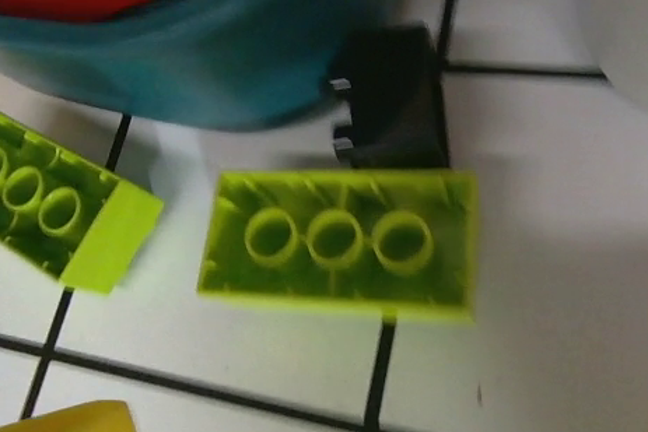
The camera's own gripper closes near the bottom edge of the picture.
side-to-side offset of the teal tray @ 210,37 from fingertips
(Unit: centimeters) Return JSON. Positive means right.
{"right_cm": -3.3}
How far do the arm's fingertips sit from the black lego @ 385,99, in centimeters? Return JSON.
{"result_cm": 6.9}
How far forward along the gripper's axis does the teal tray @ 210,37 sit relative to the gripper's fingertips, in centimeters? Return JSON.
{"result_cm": 3.8}
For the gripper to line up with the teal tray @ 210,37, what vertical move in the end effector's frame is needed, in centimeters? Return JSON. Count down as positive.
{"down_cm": -5.8}
